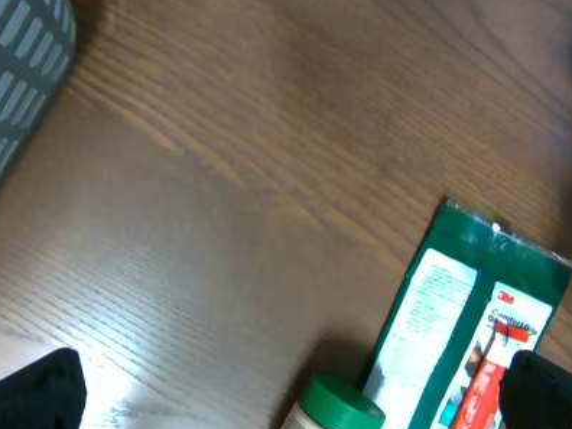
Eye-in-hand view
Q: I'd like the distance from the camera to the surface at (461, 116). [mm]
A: I'd say 414 millimetres.
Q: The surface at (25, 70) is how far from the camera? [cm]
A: Around 27.2 centimetres.
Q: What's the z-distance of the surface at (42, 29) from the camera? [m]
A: About 0.262 metres from the camera.
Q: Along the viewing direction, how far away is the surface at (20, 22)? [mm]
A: Its depth is about 236 millimetres.
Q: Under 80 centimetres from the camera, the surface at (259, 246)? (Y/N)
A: Y
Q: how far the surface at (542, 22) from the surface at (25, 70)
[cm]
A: Straight line: 42.6 centimetres.
